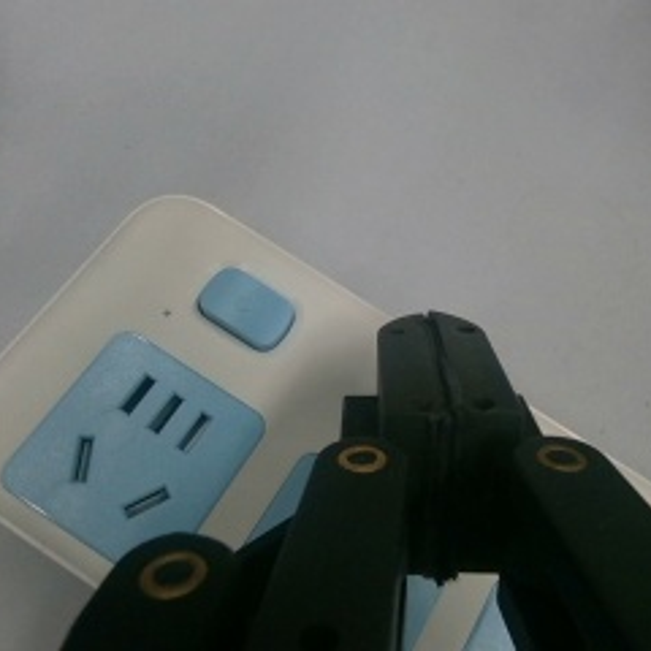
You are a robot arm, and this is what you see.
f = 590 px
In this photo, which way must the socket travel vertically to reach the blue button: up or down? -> Up.
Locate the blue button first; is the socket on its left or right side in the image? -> Left.
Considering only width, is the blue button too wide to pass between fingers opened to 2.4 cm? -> No.
